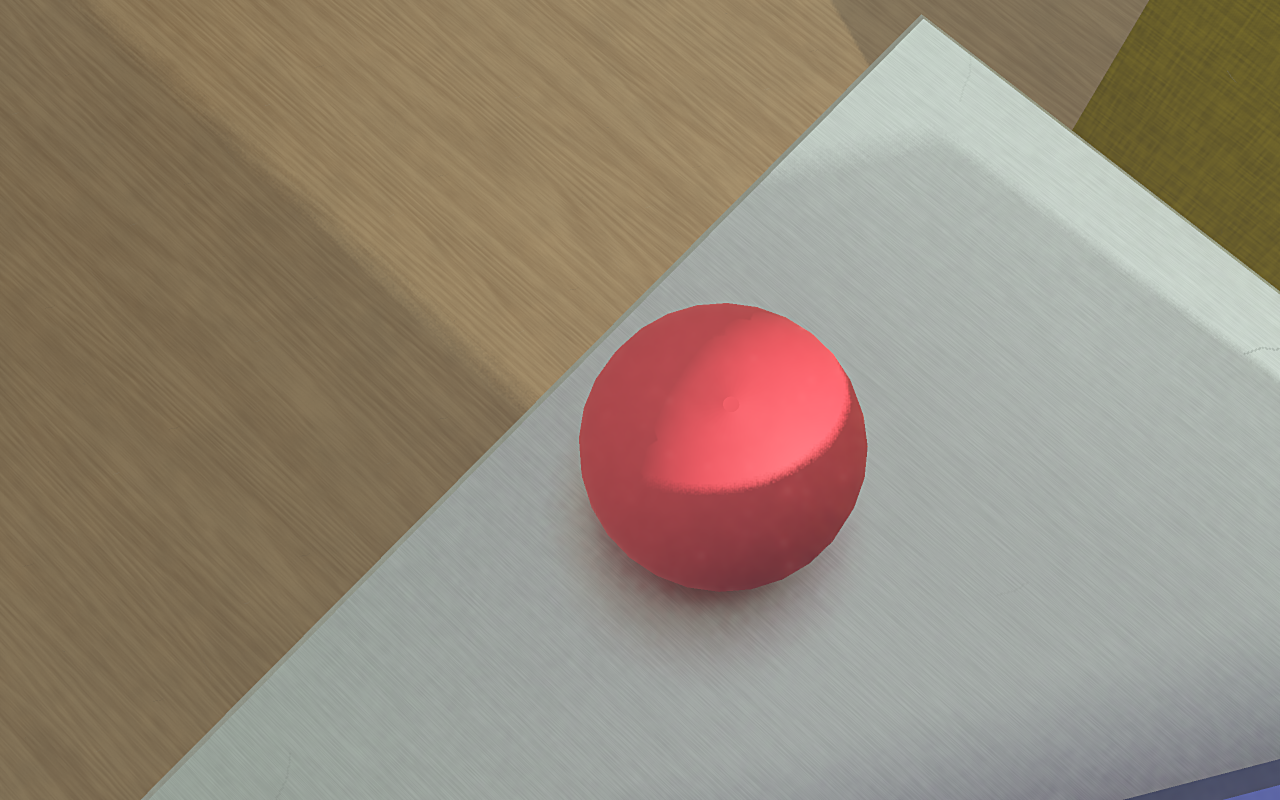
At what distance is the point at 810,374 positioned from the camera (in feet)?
1.112

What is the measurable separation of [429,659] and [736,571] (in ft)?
0.295

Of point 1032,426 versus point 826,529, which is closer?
point 826,529

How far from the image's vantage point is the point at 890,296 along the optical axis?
1.351 feet

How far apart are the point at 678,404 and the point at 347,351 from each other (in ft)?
3.213

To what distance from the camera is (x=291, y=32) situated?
1.367 metres

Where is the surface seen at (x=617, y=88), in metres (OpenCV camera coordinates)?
(-0.020, -0.282, 1.351)

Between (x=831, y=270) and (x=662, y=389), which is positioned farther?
(x=831, y=270)

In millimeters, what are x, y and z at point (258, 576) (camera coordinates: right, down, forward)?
(-311, 144, 1216)

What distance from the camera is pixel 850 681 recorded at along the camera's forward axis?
0.380 meters

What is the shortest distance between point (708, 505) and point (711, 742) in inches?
3.06

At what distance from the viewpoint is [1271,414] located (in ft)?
1.319

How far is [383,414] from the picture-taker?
4.128 feet

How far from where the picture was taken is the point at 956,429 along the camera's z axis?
40.0cm

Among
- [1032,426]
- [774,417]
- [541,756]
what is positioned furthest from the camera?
[1032,426]

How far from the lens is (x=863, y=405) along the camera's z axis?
40.2cm
